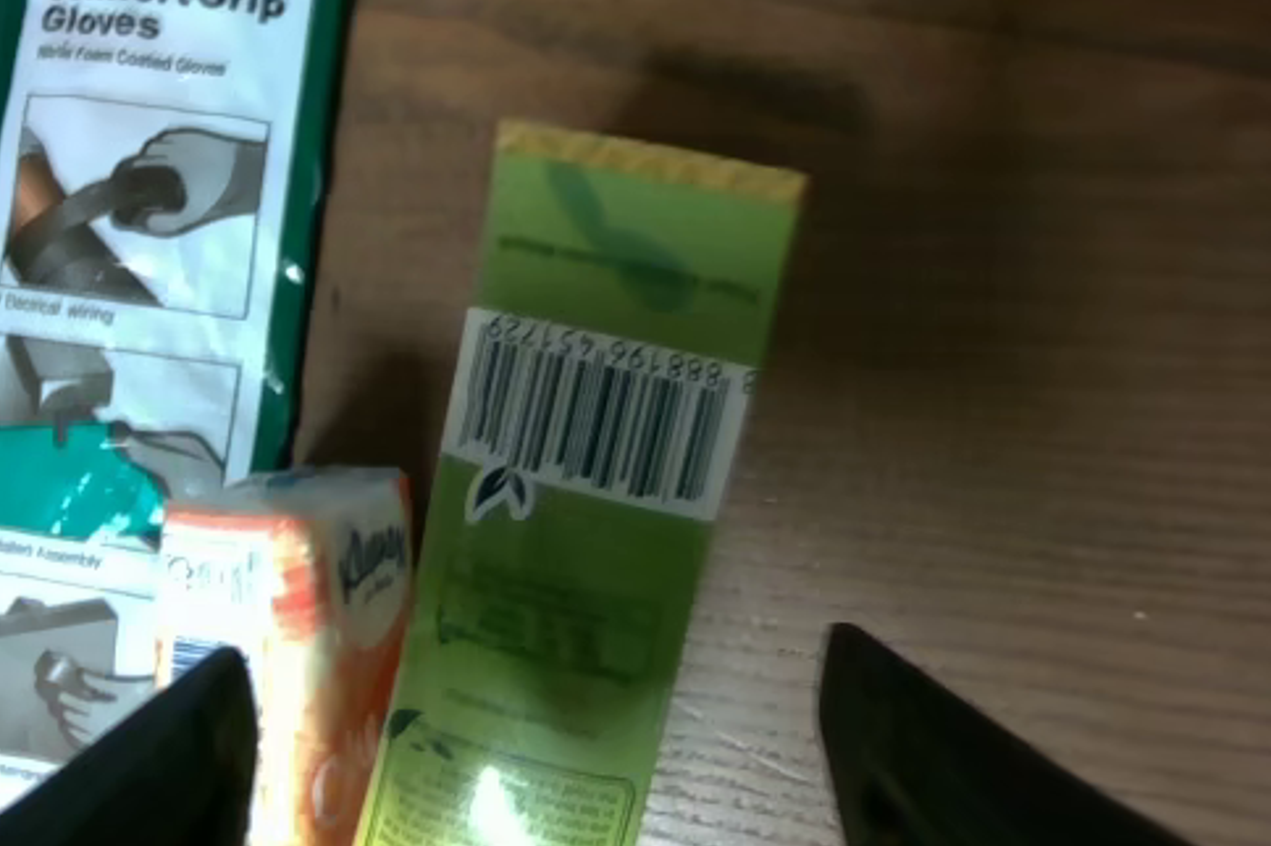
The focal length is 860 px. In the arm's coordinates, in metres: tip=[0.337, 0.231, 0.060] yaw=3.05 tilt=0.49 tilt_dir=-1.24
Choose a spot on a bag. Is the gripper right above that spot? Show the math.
Bag: pixel (27, 321)
Spot straight below the gripper: (534, 684)
Offset right in the image ≈ -0.110 m
Offset up in the image ≈ 0.051 m
Image right, in the arm's axes = (cos(yaw), sin(yaw)) = (cos(3.05), sin(3.05)) = (-0.996, 0.091)
Image up, in the arm's axes = (-sin(yaw), cos(yaw)) = (-0.091, -0.996)
Move = offset right × image right + offset up × image up = -0.110 × (-0.996, 0.091) + 0.051 × (-0.091, -0.996) = (0.105, -0.061) m
Target = tip + move = (0.337, 0.231) + (0.105, -0.061) = (0.442, 0.170) m
Distance to move = √(0.105² + (-0.061)²) = 0.121 m
Lined up (within 0.02 m)? 0.121 ≥ 0.02, so no
